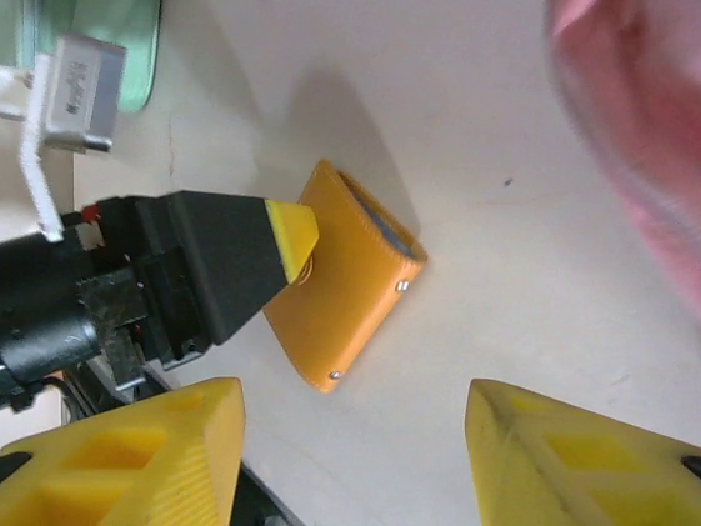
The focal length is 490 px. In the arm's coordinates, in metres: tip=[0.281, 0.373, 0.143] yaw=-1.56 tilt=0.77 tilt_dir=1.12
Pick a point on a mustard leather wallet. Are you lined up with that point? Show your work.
Mustard leather wallet: at (366, 260)
Where the gripper would land, going straight down: (573, 277)
Error right in the picture ≈ -0.086 m
Error up in the picture ≈ -0.003 m
Picture right, in the arm's axes = (cos(yaw), sin(yaw)) = (cos(-1.56), sin(-1.56)) = (0.011, -1.000)
Picture up, in the arm's axes = (-sin(yaw), cos(yaw)) = (1.000, 0.011)
Move = error right · picture right + error up · picture up = -0.086 · (0.011, -1.000) + (-0.003) · (1.000, 0.011) = (-0.004, 0.086) m
Target = tip + move = (0.281, 0.373) + (-0.004, 0.086) = (0.277, 0.459) m
Length of the move = √((-0.004)² + 0.086²) = 0.086 m
Lined up (within 0.02 m)? 0.086 ≥ 0.02, so no
